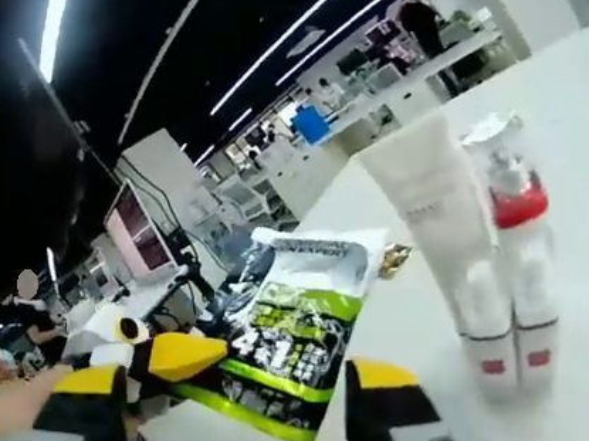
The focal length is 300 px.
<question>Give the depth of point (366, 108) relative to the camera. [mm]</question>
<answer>2755 mm.</answer>
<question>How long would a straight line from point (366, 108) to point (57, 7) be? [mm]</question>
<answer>That's roughly 2696 mm.</answer>
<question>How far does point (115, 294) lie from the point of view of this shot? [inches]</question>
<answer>The depth is 49.8 in.</answer>
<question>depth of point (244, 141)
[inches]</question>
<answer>Roughly 202.3 in.</answer>
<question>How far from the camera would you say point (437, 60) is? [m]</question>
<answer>I'd say 2.446 m.</answer>
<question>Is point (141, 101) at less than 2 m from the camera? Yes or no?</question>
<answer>No</answer>
